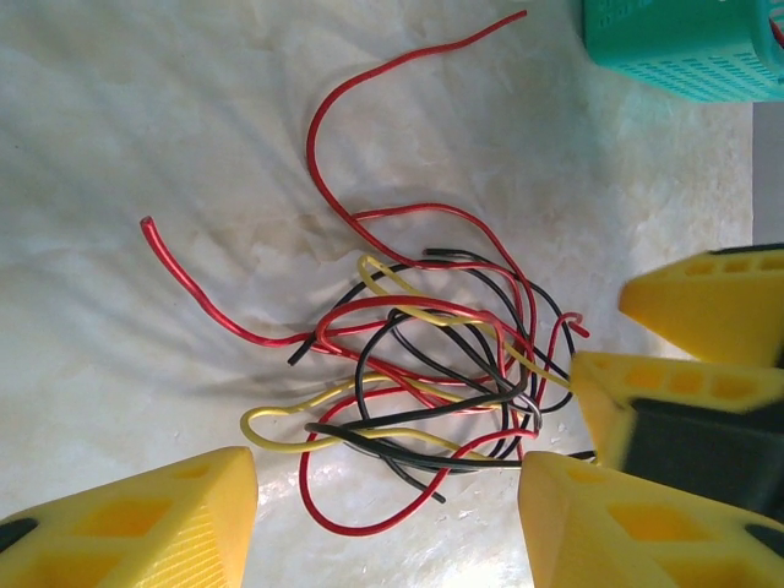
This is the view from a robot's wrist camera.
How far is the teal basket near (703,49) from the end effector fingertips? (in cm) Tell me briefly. Measured at the fingertips, my distance to the teal basket near (703,49) is 29.8 centimetres.
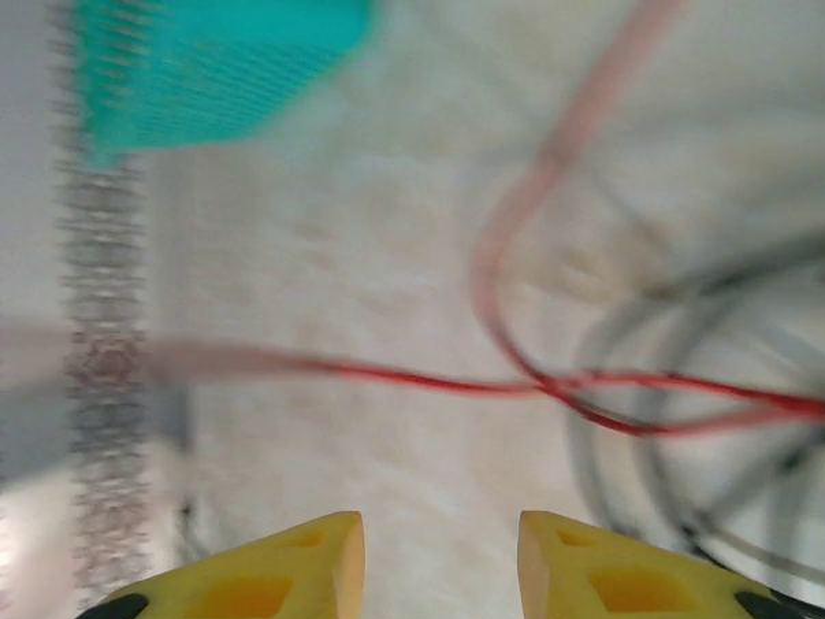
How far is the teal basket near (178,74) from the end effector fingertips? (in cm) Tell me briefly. Measured at the fingertips, my distance to the teal basket near (178,74) is 23.2 centimetres.
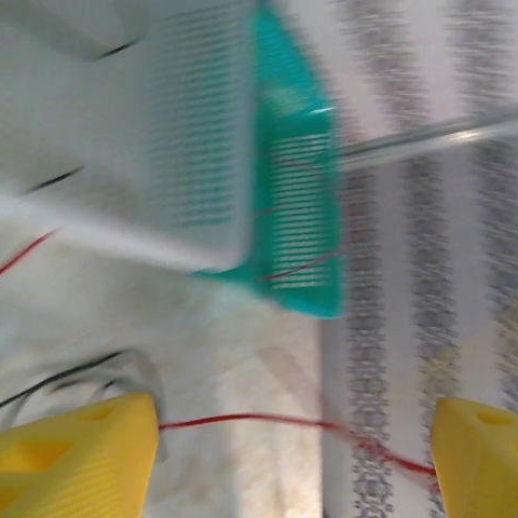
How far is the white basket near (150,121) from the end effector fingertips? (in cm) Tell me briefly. Measured at the fingertips, my distance to the white basket near (150,121) is 41.1 centimetres.
